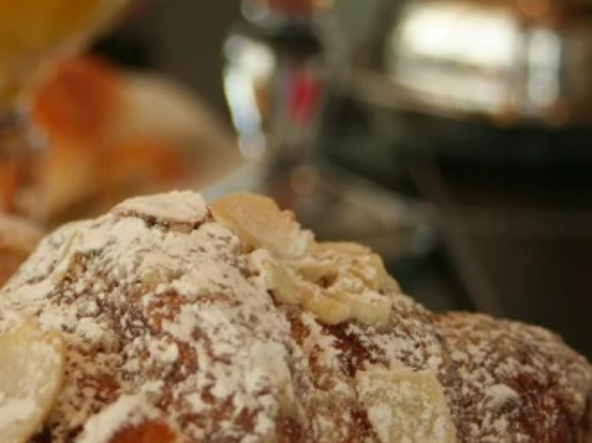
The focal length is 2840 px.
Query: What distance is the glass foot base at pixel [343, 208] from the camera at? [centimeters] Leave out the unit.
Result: 60.6
